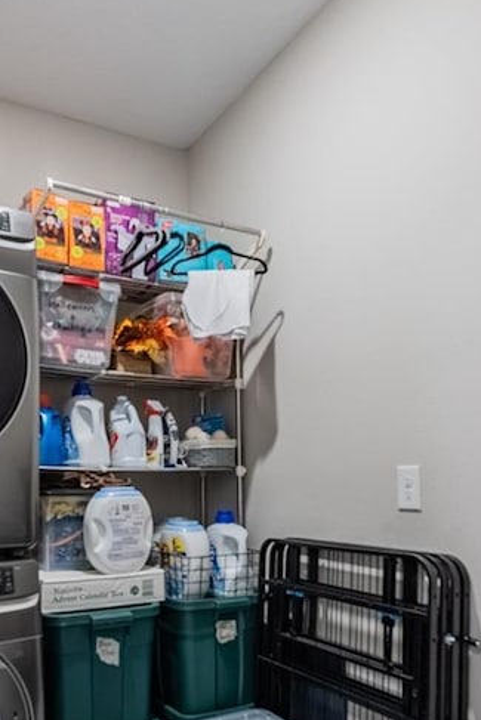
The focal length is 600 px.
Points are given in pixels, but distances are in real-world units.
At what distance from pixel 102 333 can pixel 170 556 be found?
81 centimetres

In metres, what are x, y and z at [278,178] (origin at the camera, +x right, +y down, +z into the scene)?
(0.13, -0.65, 2.38)

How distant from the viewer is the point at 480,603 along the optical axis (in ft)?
4.77

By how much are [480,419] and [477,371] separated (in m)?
0.12

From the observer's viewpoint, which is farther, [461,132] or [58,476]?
[58,476]

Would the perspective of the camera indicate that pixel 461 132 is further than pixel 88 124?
No

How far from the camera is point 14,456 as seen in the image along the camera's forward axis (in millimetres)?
1514

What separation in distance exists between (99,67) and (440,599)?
218cm

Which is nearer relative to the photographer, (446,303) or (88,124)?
(446,303)

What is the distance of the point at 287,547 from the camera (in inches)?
75.6

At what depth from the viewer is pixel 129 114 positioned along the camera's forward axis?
2717 millimetres

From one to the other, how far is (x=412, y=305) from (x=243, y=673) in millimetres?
1278

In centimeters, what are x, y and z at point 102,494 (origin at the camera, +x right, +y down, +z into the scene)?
(-44, 44, 187)

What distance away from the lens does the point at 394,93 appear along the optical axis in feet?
6.30

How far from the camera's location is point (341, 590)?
1.68m

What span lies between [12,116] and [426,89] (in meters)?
1.63

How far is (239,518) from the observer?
2.35 meters

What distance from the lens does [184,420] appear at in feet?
8.85

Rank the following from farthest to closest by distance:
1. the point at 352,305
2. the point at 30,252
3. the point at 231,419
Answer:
the point at 231,419 → the point at 352,305 → the point at 30,252

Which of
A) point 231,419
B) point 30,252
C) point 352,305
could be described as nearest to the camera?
point 30,252

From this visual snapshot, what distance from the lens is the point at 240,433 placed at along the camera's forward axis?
243 centimetres

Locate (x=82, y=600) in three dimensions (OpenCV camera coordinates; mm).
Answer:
(-465, 711, 1651)

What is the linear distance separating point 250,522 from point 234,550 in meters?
0.27
